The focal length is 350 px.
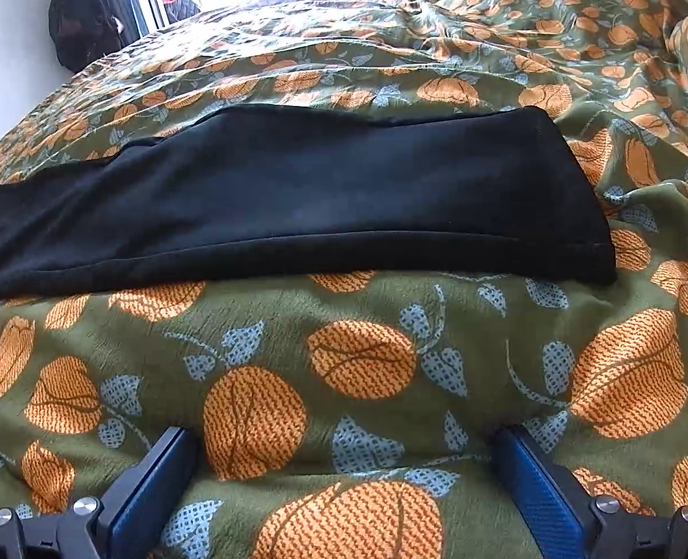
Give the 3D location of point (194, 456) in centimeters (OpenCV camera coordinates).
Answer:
(-4.6, 5.2, 9.0)

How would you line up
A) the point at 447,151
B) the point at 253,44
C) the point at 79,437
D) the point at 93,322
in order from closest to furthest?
the point at 79,437, the point at 93,322, the point at 447,151, the point at 253,44

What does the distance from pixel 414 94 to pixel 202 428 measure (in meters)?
0.240

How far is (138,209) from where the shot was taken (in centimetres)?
16.5

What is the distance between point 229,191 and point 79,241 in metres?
0.098

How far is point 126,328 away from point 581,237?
18.3 cm

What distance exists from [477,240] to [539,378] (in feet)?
0.175

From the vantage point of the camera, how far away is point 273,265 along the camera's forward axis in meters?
0.126

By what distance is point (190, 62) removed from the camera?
1.615ft

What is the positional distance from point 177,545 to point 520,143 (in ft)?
0.725

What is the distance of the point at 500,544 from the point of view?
0.197ft

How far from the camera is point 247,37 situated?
1.859 feet

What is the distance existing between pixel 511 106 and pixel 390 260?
18.3 centimetres

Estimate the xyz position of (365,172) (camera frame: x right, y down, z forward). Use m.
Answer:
(0.010, -0.051, 0.163)

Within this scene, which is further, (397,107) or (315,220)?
(397,107)

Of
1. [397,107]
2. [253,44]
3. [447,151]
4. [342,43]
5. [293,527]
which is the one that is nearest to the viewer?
[293,527]

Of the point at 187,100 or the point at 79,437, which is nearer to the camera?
the point at 79,437

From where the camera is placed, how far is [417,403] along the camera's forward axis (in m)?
0.090

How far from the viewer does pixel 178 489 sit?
0.256ft

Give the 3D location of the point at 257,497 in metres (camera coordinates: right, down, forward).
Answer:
(-0.023, 0.055, 0.075)

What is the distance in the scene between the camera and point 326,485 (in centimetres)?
7.7

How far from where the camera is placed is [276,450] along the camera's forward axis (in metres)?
0.084

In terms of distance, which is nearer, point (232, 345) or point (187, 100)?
point (232, 345)
